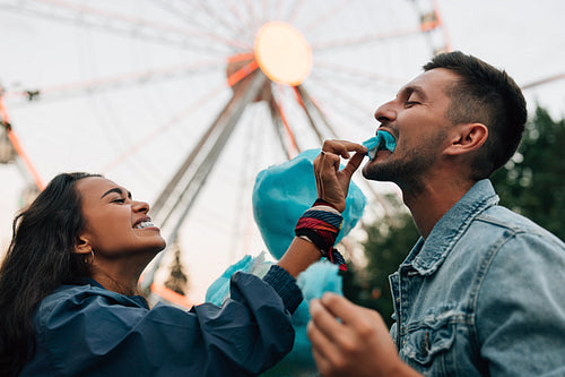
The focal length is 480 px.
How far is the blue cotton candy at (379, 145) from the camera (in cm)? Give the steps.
Edge pixels: (366, 154), (396, 142)
Real span ≈ 13.9 cm
Span in pixels = √((396 - 366)² + (154 - 142)²) = 32 px
Depth = focal length · real span / span in pixels = 480 · 13.9 / 32 = 208.5 cm
